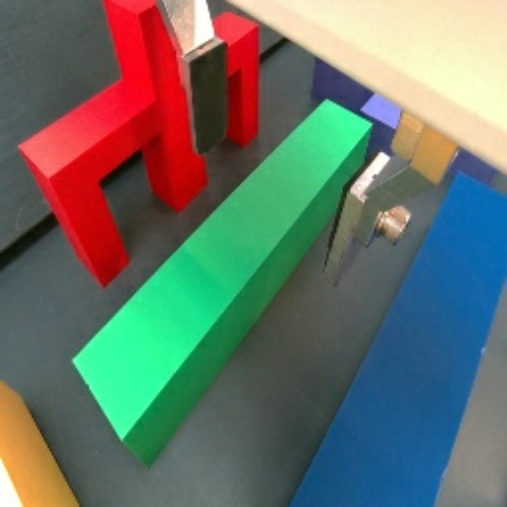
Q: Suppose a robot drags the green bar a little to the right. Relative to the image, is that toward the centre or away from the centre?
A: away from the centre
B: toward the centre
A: B
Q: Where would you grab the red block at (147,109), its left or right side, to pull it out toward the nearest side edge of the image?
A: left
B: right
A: A
